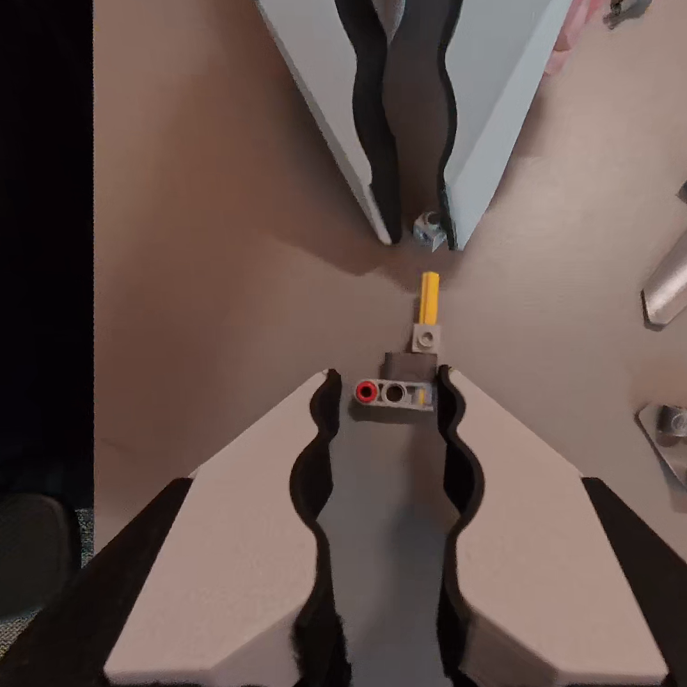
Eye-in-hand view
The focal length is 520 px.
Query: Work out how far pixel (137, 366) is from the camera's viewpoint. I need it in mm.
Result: 167
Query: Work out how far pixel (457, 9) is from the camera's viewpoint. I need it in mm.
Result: 114
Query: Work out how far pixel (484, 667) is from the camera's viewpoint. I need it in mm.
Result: 64
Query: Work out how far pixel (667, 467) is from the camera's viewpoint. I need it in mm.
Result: 141
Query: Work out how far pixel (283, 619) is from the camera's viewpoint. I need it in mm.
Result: 64
